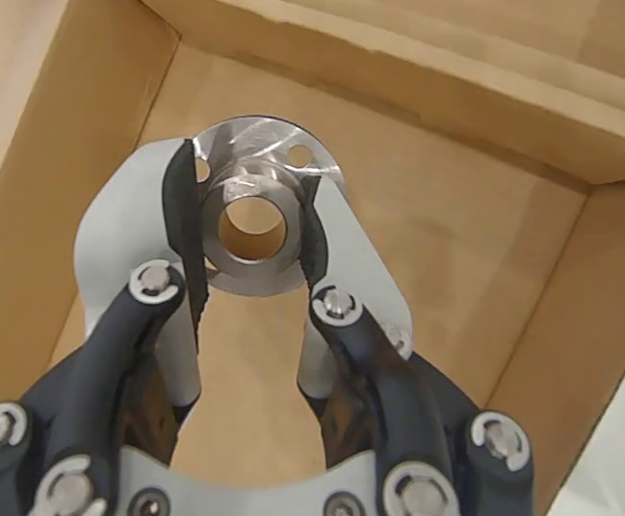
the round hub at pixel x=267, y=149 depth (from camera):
12.4 centimetres
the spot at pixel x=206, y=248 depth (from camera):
13.0 centimetres
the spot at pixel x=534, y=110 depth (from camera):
14.1 centimetres
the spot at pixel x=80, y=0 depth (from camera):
17.0 centimetres
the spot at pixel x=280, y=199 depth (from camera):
12.2 centimetres
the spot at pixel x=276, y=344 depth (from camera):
22.3 centimetres
